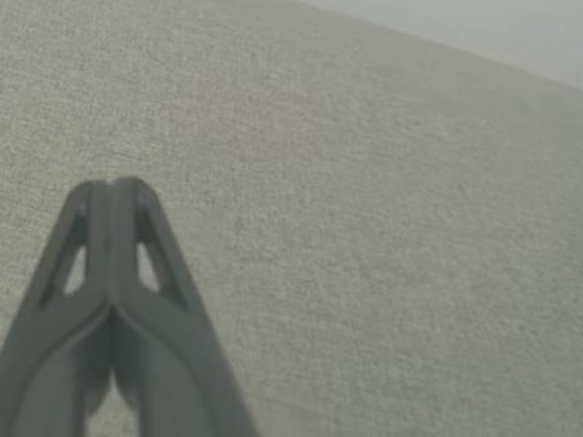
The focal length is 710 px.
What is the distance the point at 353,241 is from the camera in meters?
0.285

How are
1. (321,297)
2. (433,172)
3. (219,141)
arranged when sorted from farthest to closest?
(433,172)
(219,141)
(321,297)

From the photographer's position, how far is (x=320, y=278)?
10.35 inches

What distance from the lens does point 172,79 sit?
1.047 feet

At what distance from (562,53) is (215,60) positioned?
0.492m

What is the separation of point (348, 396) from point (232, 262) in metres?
0.057

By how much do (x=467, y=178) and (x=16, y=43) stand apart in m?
0.219

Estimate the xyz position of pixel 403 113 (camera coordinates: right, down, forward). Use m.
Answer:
(0.057, -0.054, 0.376)

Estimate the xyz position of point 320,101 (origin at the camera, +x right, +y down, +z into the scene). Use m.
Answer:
(0.014, -0.059, 0.355)

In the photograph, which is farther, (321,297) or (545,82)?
(545,82)

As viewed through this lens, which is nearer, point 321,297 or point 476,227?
point 321,297

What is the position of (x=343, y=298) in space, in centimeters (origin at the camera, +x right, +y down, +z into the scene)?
(1.8, 2.8, 26.1)

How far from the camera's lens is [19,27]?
306 millimetres

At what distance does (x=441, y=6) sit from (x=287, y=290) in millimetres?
505

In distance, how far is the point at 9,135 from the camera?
0.250 m

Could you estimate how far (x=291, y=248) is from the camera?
0.878 ft

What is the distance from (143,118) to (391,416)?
0.486 feet

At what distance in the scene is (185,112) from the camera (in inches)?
11.93

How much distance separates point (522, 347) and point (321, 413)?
0.092 metres

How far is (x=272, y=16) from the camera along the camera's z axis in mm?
415

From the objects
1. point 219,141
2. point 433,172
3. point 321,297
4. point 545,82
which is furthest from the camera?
point 545,82

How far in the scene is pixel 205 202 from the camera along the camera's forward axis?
267mm

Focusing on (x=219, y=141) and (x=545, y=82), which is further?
(x=545, y=82)
